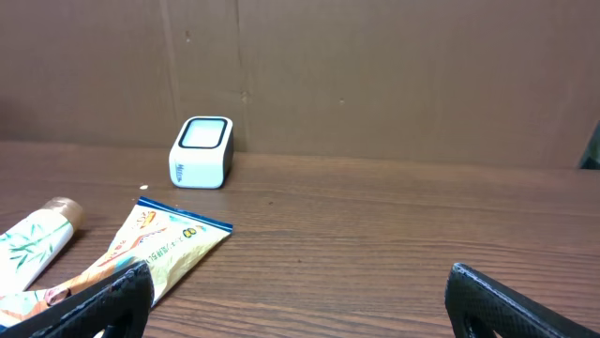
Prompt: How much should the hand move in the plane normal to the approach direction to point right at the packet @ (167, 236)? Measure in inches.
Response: You'd move 5.5 inches to the left and 5.1 inches down.

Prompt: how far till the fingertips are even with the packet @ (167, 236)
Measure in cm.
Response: I'd say 19.0 centimetres.

